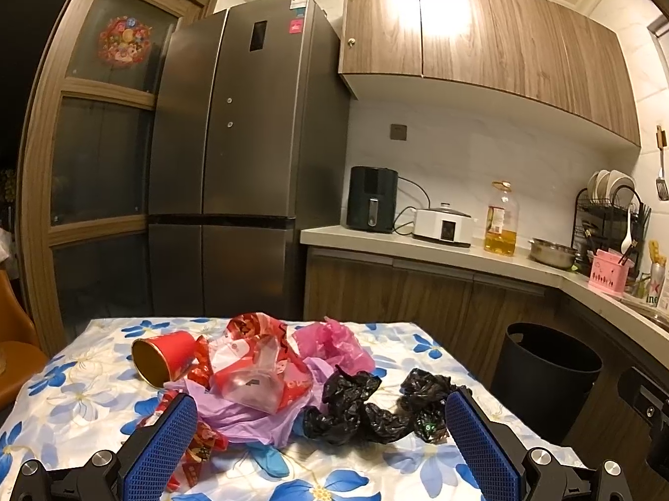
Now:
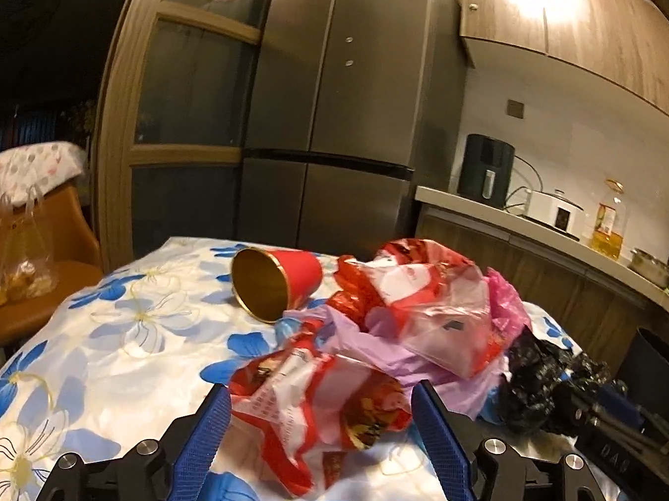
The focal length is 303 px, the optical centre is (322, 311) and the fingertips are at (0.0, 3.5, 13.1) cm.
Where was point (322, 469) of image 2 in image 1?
[184, 474]
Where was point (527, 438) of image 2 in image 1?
[350, 448]
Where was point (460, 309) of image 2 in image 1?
[260, 370]
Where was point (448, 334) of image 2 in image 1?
[253, 388]
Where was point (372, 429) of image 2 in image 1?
[202, 450]
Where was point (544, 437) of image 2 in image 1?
[369, 445]
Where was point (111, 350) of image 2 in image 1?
[66, 422]
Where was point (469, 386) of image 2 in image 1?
[278, 418]
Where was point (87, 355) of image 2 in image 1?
[52, 428]
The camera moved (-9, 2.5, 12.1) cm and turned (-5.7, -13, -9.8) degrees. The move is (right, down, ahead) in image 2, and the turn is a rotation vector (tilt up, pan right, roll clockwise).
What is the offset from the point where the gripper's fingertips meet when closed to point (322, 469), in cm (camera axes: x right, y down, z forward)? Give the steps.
Match in image 1: (184, 474)
Lens distortion: too large to triangulate
Depth ≈ 13.9 cm
Right of the camera ≈ 0.0 cm
Down from the camera ≈ 8.1 cm
Offset = (right, down, depth) − fingertips = (0.0, 8.1, 13.9) − (0.0, 3.5, 13.1) = (0.0, 4.6, 0.8) cm
Would closing now pinch that exact spot? no
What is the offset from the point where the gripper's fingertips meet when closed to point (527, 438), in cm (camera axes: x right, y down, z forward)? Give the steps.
Match in image 1: (350, 448)
Lens distortion: too large to triangulate
Depth ≈ 18.8 cm
Right of the camera ≈ 16.8 cm
Down from the camera ≈ 10.4 cm
Offset = (right, down, depth) − fingertips = (16.8, 10.4, 18.8) − (0.0, 3.5, 13.1) = (16.8, 6.9, 5.7) cm
Would closing now pinch that exact spot? no
